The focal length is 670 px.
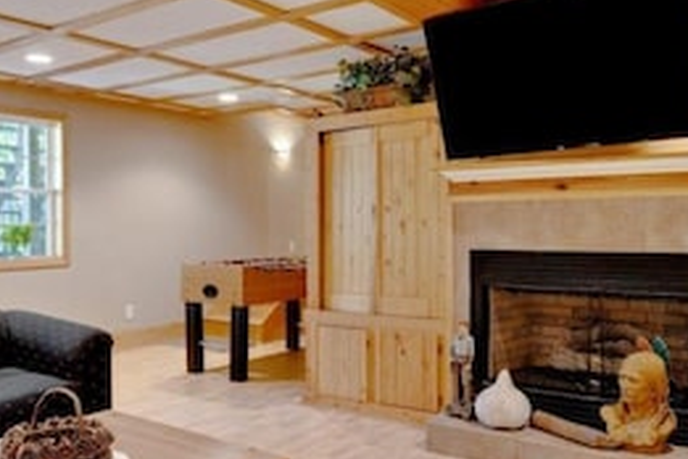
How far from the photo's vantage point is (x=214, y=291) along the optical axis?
5465mm

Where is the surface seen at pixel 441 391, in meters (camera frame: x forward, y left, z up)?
(4.15, -0.59, -0.98)

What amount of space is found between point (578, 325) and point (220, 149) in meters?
4.82

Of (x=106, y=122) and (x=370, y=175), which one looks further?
(x=106, y=122)

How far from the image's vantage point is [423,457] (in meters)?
3.60

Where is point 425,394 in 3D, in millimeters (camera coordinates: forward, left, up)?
(4198, -496, -1013)

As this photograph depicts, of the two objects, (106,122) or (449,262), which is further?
(106,122)

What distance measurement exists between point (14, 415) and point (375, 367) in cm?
216

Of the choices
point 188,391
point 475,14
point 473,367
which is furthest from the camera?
point 188,391

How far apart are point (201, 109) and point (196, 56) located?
7.66 ft

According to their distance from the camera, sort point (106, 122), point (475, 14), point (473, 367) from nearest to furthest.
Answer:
1. point (475, 14)
2. point (473, 367)
3. point (106, 122)

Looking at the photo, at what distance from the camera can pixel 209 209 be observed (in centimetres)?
746

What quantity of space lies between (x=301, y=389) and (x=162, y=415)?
3.62 feet

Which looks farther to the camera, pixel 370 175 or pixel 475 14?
pixel 370 175

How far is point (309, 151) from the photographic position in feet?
15.5

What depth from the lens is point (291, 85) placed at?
587 centimetres

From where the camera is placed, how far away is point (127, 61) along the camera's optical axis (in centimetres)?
495

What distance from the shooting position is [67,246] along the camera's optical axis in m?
6.15

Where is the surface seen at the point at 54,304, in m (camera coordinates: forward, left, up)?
(6.06, 2.66, -0.67)

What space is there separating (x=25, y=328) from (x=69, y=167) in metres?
2.85

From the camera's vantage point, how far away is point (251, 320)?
18.9 ft

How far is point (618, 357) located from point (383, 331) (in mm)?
1403

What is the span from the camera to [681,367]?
356 centimetres
